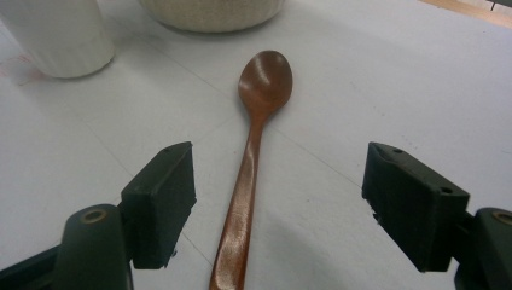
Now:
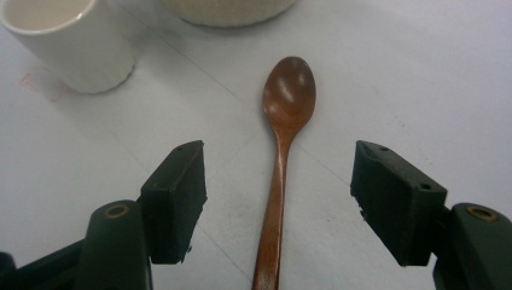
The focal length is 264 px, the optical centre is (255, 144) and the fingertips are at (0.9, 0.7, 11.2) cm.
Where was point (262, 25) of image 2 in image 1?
[243, 34]
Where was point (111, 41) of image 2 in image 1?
[91, 23]
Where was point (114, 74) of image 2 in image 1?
[89, 59]
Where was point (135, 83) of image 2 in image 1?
[112, 74]
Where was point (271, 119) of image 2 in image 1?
[246, 102]
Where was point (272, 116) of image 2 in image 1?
[247, 100]
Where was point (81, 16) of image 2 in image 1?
out of view
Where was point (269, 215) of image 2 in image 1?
[239, 192]
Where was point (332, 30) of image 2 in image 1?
[309, 40]
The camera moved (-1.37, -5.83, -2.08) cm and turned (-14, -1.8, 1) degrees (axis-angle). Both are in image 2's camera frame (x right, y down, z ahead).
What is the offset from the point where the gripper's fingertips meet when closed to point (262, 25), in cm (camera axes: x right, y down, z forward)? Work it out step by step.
Same point in image 1: (243, 34)
Lens distortion: small
Corrected for the turn = (243, 34) rotated by (14, 1.8, -1) degrees = (247, -52)
Parallax in y = -52 - 25 = -77 px
Pixels from centre = -52 - 144 = -196 px
Depth = (focal length * move down - pixels from centre * move ahead) / parallax = (264 * (-5.83) - (-196) * (-2.08)) / (-77) = (-1539.12 - 407.68) / (-77) = -1946.8 / (-77) = 25.3 cm
Right of the camera = (x - centre x) * depth / focal length = (262 - 255) * 25.3 / 264 = 0.7 cm
Down from the camera = (y - centre y) * depth / focal length = (25 - 144) * 25.3 / 264 = -11.4 cm
Offset = (right, down, depth) - fingertips = (0.7, -11.4, 25.3) - (0.9, 0.7, 11.2) = (-0.2, -12.1, 14.1) cm
If I closed now, would that point be between the fingertips? no
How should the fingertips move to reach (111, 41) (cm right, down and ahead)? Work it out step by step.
Same point in image 1: (91, 23)
Lens distortion: small
Corrected for the turn = (91, 23) rotated by (14, 1.8, -1) degrees = (74, -60)
Parallax in y = -60 - 41 = -101 px
Pixels from centre = -60 - 144 = -204 px
Depth = (focal length * move down - pixels from centre * move ahead) / parallax = (264 * (-5.83) - (-204) * (-2.08)) / (-101) = (-1539.12 - 424.32) / (-101) = -1963.44 / (-101) = 19.4 cm
Right of the camera ~ -10.7 cm
Down from the camera ~ -7.7 cm
Offset = (right, down, depth) - fingertips = (-10.7, -7.7, 19.4) - (0.9, 0.7, 11.2) = (-11.6, -8.4, 8.2) cm
If I closed now, would that point be between the fingertips? no
